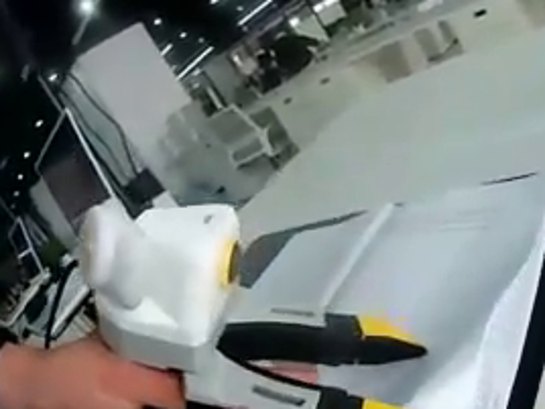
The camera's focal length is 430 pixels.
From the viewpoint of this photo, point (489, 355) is 0.21 m away.
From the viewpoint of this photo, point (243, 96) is 5.12 m away.
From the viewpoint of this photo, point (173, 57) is 5.01 m away.
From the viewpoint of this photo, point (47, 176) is 0.90 m away.
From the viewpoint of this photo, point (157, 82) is 4.75 m away.
